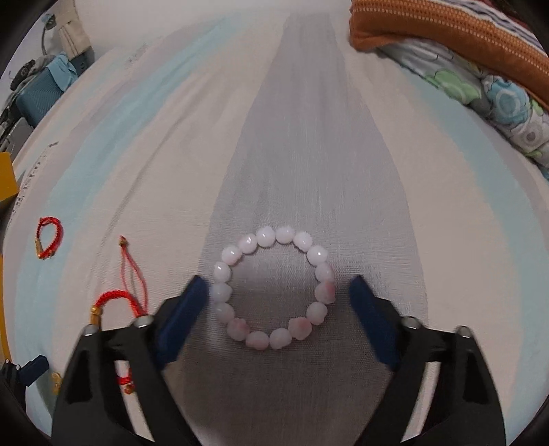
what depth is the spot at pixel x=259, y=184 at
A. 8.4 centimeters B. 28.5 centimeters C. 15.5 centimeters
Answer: C. 15.5 centimeters
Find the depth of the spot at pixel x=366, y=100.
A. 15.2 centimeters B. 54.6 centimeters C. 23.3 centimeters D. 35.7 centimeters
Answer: C. 23.3 centimeters
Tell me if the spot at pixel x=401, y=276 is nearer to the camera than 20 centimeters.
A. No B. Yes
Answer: B. Yes
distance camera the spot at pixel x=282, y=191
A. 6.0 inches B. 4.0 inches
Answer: A. 6.0 inches
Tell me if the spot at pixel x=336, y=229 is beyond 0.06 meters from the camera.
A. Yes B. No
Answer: A. Yes
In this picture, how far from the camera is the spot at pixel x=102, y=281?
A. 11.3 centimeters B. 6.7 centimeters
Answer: A. 11.3 centimeters
